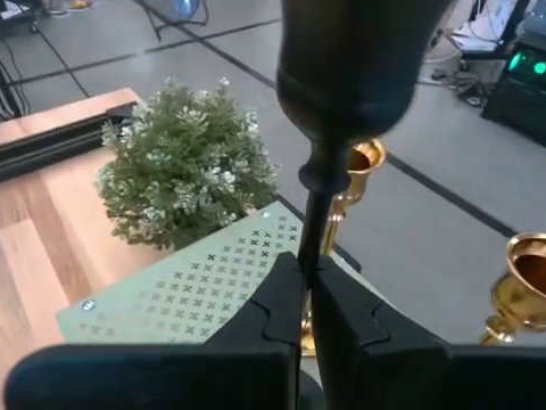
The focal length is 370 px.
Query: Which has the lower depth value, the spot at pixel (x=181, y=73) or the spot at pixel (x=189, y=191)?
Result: the spot at pixel (x=189, y=191)
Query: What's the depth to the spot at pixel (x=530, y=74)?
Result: 206.5cm
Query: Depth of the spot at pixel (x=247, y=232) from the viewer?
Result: 34.0cm
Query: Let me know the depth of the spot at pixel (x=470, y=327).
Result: 126.9cm
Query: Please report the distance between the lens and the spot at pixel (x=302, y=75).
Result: 7.6cm
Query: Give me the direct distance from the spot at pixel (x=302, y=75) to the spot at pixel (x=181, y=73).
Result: 262.5cm
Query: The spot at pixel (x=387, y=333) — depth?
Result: 6.2cm
